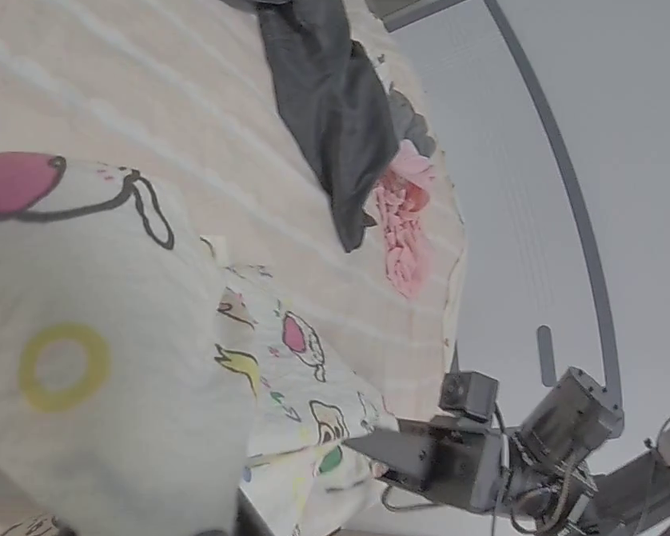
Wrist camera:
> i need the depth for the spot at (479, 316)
Around 47.4 inches
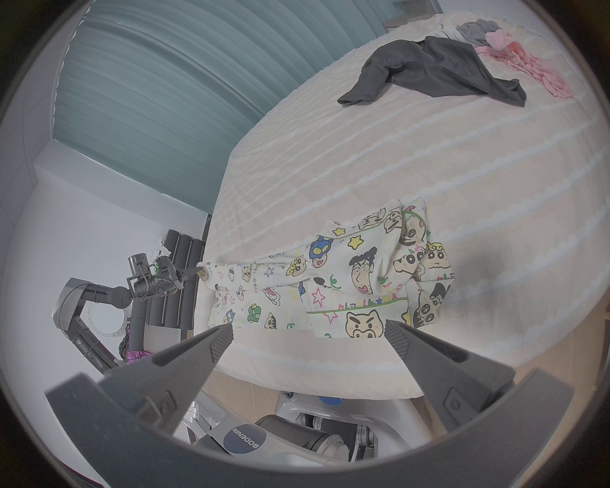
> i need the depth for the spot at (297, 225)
Around 14.8 inches
